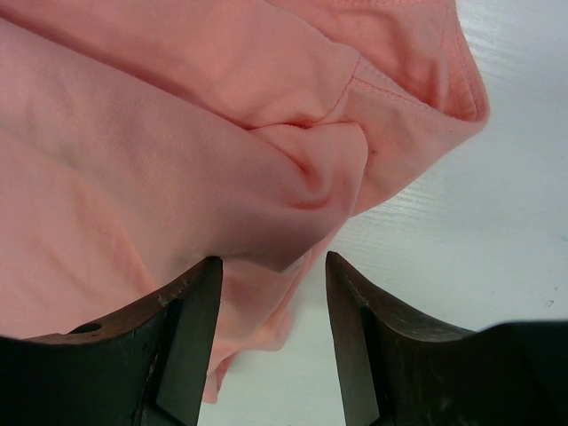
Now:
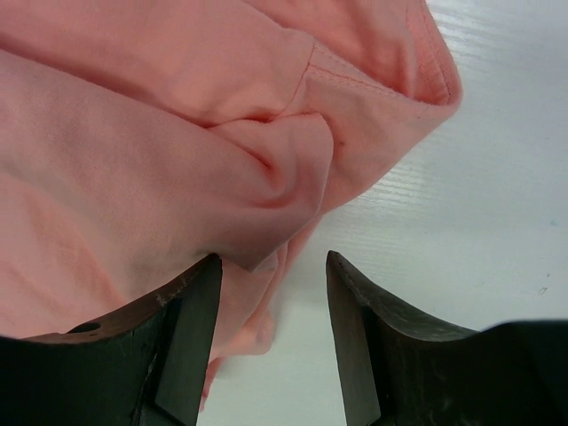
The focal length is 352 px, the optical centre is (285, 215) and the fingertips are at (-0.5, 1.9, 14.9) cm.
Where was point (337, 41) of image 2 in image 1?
[376, 56]
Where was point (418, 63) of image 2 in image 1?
[449, 81]
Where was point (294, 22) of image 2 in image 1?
[337, 36]
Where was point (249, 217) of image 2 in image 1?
[286, 217]
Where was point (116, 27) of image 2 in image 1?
[170, 31]
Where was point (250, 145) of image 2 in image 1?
[289, 149]
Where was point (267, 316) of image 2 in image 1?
[286, 313]
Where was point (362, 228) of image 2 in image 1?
[382, 234]
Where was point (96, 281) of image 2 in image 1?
[130, 270]
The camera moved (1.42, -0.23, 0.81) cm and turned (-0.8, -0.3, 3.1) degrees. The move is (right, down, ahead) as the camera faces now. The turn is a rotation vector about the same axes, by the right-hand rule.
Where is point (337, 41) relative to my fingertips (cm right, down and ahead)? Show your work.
Same point in image 1: (376, 56)
Lens distortion: small
Corrected for the turn = (376, 56) rotated by (0.8, 0.3, -3.1) degrees = (370, 45)
Parallax in x = 370 - 337 = 33 px
Pixels from centre = 370 - 285 = 85 px
Depth = (focal length × move right - pixels from centre × move ahead) / parallax = (352 × 1.42 - 85 × 0.81) / 33 = (499.84 - 68.85) / 33 = 430.99 / 33 = 13.1 cm
Right of the camera = (x - centre x) × depth / focal length = (337 - 285) × 13.1 / 352 = 1.9 cm
Down from the camera = (y - centre y) × depth / focal length = (41 - 215) × 13.1 / 352 = -6.5 cm
Offset = (right, down, depth) - fingertips = (1.9, -6.5, 13.1) - (-0.5, 1.9, 14.9) = (2.4, -8.4, -1.8) cm
Between the fingers? no
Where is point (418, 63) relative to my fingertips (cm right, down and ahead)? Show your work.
Same point in image 1: (449, 81)
Lens distortion: small
Corrected for the turn = (449, 81) rotated by (0.8, 0.3, -3.1) degrees = (444, 66)
Parallax in x = 444 - 418 = 26 px
Pixels from centre = 444 - 285 = 159 px
Depth = (focal length × move right - pixels from centre × move ahead) / parallax = (352 × 1.42 - 159 × 0.81) / 26 = (499.84 - 128.79) / 26 = 371.05 / 26 = 14.3 cm
Right of the camera = (x - centre x) × depth / focal length = (418 - 285) × 14.3 / 352 = 5.4 cm
Down from the camera = (y - centre y) × depth / focal length = (63 - 215) × 14.3 / 352 = -6.2 cm
Offset = (right, down, depth) - fingertips = (5.4, -6.2, 14.3) - (-0.5, 1.9, 14.9) = (5.9, -8.1, -0.6) cm
Between the fingers? no
